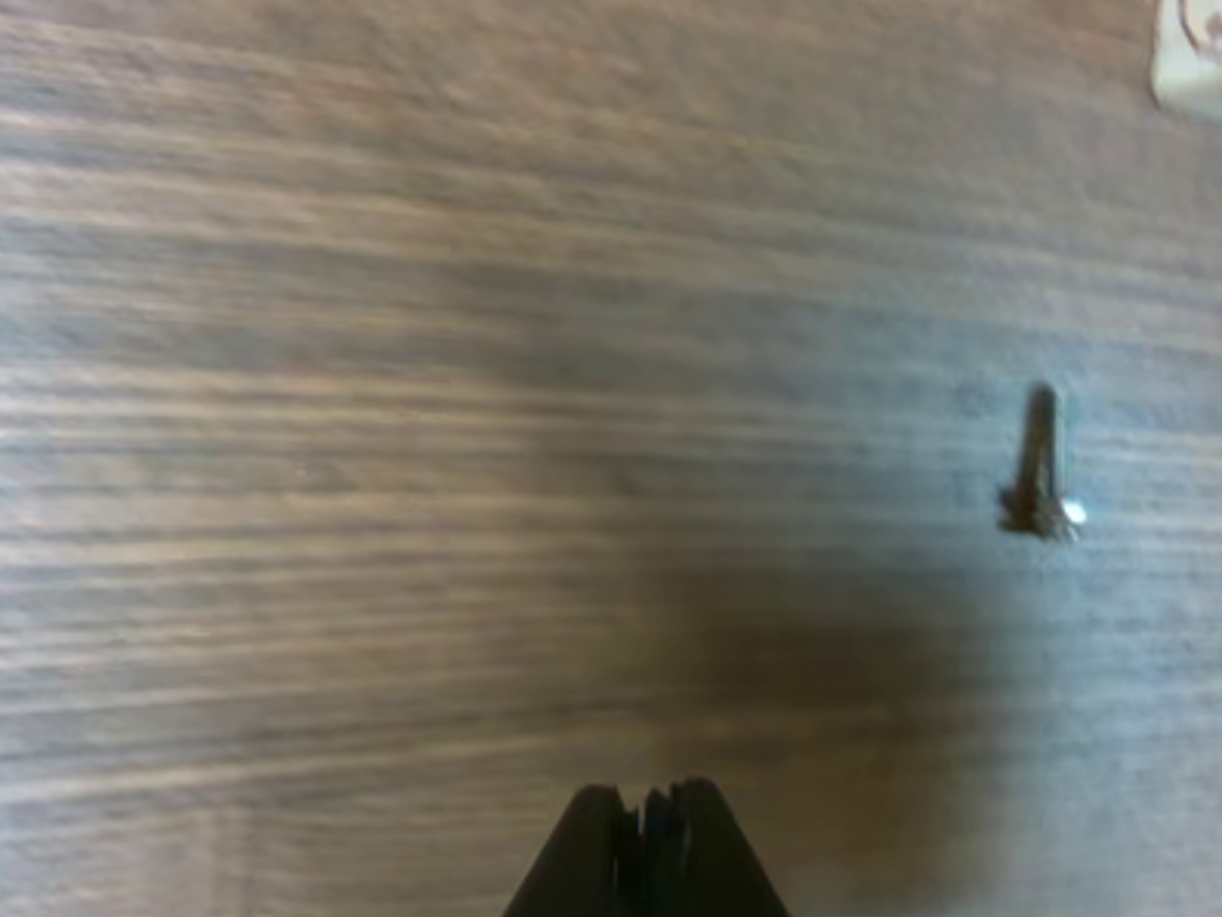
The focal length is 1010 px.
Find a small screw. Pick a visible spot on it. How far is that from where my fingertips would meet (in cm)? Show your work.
Where the fingertips would meet: pixel (640, 837), depth ~ 9.5 cm
Small screw: pixel (1050, 517), depth ~ 15.2 cm
Ahead = object depth - fingertip depth = 15.2 - 9.5 = 5.7 cm
Right of the fingertips ~ 6.2 cm
Down from the fingertips ~ -2.9 cm
Total distance = sqrt(ahead**2 + right**2 + down**2) = sqrt(5.7**2 + 6.2**2 + (-2.9)**2) = 8.9 cm
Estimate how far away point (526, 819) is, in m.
0.128
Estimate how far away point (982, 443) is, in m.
0.147
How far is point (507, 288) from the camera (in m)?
0.119
